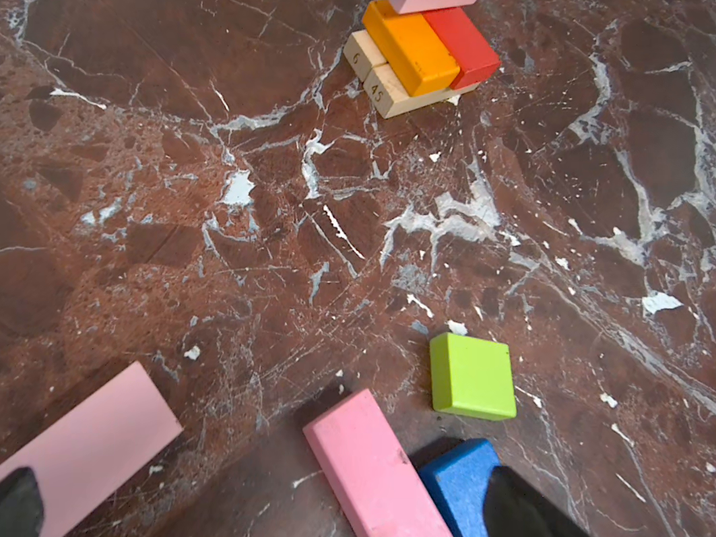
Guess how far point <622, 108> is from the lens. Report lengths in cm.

About 35.7 cm from the camera.

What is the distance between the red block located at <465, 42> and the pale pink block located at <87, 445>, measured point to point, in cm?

About 26.9 cm apart.

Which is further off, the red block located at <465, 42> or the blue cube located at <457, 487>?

The red block is more distant.

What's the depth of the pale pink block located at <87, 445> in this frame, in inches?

About 5.7 in from the camera.

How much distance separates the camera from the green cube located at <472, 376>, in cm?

That's 21.5 cm.

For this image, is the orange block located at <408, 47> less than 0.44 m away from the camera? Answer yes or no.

yes

